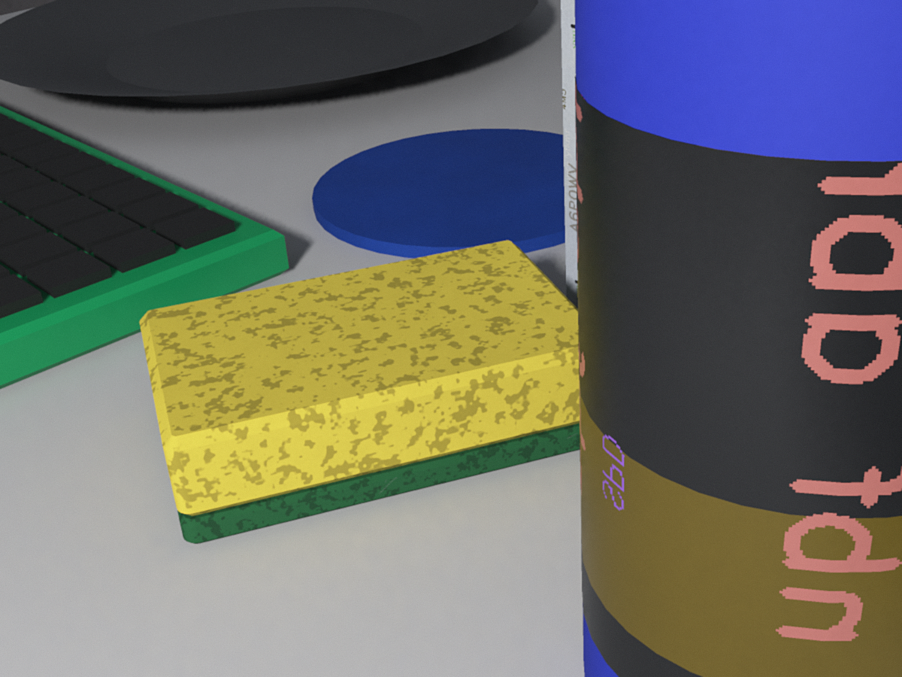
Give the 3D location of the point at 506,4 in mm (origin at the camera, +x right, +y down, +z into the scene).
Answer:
(25, -153, 528)

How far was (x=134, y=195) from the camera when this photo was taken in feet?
1.119

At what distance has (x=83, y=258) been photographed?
11.93 inches

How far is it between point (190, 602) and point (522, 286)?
0.099m

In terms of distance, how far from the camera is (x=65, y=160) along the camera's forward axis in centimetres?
37.3

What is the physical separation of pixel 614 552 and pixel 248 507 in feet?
0.296

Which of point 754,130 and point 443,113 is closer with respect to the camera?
point 754,130

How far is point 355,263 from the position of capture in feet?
1.081

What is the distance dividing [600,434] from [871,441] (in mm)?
36

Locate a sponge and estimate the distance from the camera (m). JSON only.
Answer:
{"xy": [361, 386], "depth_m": 0.222}

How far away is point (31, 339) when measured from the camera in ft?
0.914

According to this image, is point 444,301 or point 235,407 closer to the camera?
point 235,407

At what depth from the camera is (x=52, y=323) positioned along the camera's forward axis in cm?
28.1

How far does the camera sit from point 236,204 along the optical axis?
37.6 centimetres

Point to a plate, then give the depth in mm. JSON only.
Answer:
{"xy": [237, 44], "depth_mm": 544}

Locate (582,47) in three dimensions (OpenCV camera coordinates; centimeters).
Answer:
(1.5, -3.3, 13.2)

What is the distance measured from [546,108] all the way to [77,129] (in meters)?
0.186

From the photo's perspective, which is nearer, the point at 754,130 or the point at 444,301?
the point at 754,130

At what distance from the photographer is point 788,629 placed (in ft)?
0.460
